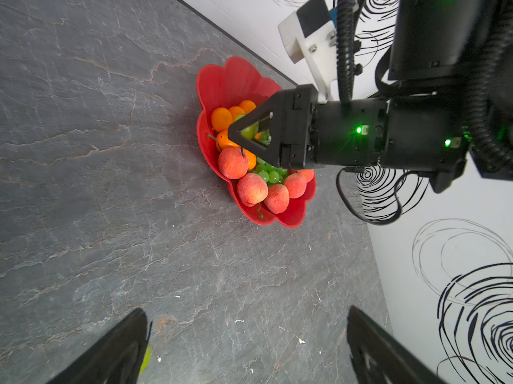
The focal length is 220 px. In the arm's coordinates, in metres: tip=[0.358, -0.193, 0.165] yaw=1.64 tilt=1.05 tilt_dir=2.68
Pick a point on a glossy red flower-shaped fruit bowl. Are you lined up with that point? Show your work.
Glossy red flower-shaped fruit bowl: pixel (231, 79)
Where the gripper would land if lowered straight down: (133, 302)
Error right in the picture ≈ 0.074 m
Error up in the picture ≈ 0.286 m
Picture right, in the arm's axes = (cos(yaw), sin(yaw)) = (cos(1.64), sin(1.64)) = (-0.069, 0.998)
Picture up, in the arm's axes = (-sin(yaw), cos(yaw)) = (-0.998, -0.069)
Move = error right × picture right + error up × picture up = 0.074 × (-0.069, 0.998) + 0.286 × (-0.998, -0.069) = (-0.291, 0.054) m
Target = tip + move = (0.358, -0.193) + (-0.291, 0.054) = (0.067, -0.139) m
Distance to move = √((-0.291)² + 0.054²) = 0.296 m
Lined up (within 0.02 m)? 0.296 ≥ 0.02, so no
